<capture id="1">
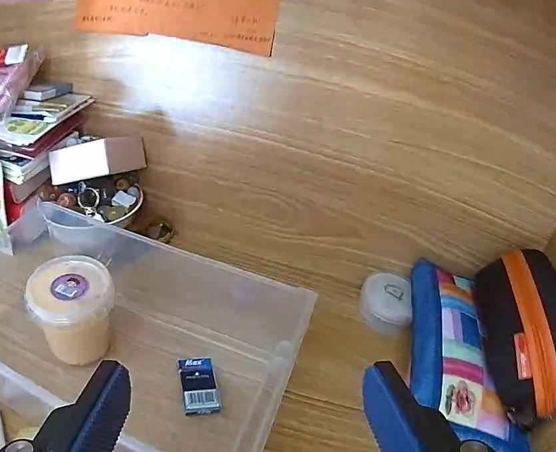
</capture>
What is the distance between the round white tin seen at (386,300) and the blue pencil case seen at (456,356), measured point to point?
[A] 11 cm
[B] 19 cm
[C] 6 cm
[A] 11 cm
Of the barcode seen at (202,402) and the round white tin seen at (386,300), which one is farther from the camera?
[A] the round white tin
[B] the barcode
[A] the round white tin
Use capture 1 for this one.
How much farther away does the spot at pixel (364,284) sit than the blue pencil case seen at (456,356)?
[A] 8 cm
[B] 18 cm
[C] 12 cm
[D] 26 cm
[C] 12 cm
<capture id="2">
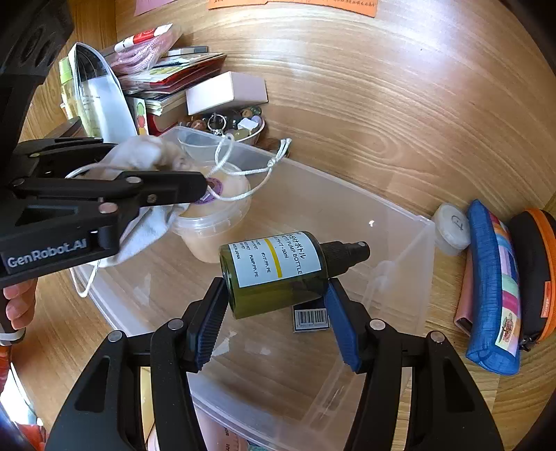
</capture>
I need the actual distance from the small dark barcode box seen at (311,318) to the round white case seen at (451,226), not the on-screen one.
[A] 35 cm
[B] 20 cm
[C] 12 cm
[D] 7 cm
[B] 20 cm
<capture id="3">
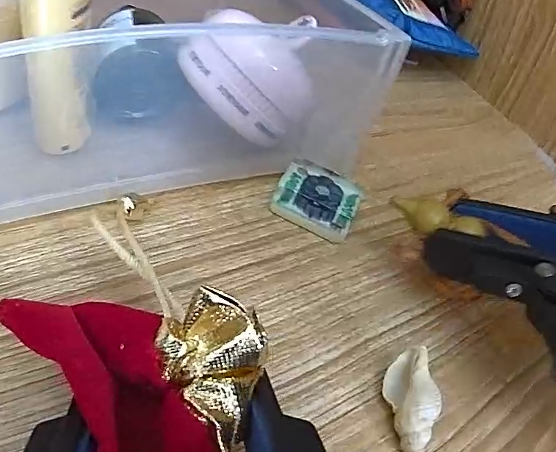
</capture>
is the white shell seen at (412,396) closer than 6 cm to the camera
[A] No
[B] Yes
[A] No
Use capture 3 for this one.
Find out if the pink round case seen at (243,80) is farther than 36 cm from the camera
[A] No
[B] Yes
[A] No
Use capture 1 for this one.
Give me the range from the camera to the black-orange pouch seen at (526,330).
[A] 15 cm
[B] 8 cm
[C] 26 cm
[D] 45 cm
[C] 26 cm
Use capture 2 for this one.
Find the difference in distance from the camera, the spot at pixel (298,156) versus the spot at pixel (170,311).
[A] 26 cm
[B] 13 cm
[B] 13 cm
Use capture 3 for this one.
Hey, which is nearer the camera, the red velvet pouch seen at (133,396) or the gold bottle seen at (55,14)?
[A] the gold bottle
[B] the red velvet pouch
[B] the red velvet pouch
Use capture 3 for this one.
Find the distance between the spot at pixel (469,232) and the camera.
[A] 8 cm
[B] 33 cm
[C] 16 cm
[C] 16 cm
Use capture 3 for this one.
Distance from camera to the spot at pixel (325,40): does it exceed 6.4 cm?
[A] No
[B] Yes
[B] Yes
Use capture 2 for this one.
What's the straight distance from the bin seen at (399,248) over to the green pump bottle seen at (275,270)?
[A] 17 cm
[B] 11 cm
[B] 11 cm
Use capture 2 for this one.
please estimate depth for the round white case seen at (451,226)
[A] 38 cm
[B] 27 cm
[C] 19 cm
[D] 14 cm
[C] 19 cm
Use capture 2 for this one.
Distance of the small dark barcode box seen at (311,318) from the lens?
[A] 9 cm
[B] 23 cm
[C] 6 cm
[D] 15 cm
[D] 15 cm
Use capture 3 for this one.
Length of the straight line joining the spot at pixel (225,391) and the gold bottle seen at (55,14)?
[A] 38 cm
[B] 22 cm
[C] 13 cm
[C] 13 cm
